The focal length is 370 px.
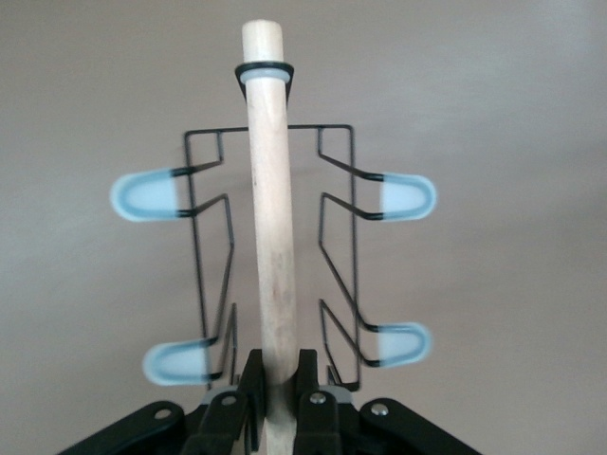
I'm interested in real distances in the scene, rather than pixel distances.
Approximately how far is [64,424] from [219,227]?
349 millimetres

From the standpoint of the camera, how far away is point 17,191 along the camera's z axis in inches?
18.03

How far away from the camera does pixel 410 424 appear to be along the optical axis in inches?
4.02

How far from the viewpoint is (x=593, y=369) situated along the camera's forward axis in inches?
19.13

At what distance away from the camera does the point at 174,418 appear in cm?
10.8

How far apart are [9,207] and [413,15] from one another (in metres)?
0.552

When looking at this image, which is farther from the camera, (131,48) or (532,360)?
(532,360)

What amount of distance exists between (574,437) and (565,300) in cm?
19.4

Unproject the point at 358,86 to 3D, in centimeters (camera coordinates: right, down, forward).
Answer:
(6.2, -17.5, 44.2)

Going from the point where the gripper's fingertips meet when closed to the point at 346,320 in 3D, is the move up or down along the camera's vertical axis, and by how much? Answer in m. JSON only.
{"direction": "down", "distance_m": 0.054}

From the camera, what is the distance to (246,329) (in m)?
0.481

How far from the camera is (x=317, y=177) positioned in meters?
0.456

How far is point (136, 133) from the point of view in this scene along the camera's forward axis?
449 mm

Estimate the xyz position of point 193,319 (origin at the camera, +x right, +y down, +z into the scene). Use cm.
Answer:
(-14.7, 11.6, 47.9)

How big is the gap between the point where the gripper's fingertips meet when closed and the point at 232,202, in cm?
32.2

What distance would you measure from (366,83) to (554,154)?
24.9 cm

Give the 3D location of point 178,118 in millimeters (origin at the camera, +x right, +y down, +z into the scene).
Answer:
(-156, -139, 446)

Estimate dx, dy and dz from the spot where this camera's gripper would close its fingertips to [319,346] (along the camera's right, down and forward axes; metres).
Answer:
(0.027, 0.089, 0.320)

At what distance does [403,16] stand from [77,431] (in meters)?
0.685

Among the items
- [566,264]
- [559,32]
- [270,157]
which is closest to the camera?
[270,157]

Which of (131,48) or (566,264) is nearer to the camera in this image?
(131,48)

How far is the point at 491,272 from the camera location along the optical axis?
1.543ft

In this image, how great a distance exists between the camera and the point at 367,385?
0.491m

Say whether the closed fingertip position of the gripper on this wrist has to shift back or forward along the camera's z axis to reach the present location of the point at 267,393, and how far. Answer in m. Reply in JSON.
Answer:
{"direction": "back", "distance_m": 0.025}

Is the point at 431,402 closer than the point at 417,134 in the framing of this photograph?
No

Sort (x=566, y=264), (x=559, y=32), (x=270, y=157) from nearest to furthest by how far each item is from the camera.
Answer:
1. (x=270, y=157)
2. (x=559, y=32)
3. (x=566, y=264)

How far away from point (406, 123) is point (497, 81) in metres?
0.120
